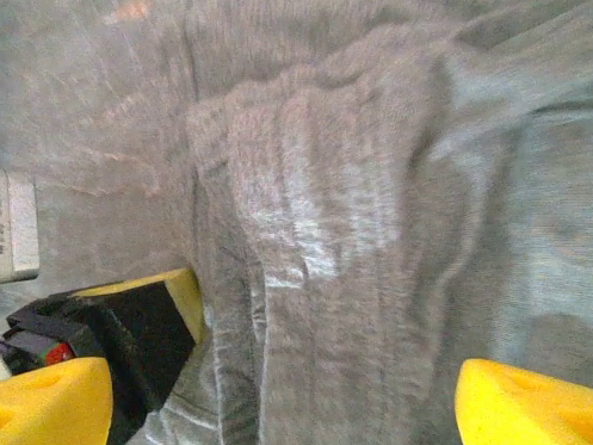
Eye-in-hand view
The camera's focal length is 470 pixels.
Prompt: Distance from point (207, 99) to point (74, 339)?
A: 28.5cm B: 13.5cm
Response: B

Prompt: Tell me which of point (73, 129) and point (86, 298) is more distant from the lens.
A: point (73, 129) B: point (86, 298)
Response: A

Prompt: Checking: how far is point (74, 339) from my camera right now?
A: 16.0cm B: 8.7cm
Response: A

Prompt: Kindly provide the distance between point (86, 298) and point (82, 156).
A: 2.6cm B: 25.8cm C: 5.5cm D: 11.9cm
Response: D

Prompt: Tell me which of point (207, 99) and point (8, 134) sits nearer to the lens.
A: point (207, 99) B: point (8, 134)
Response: A

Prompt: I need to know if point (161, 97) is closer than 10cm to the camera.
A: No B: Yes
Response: A

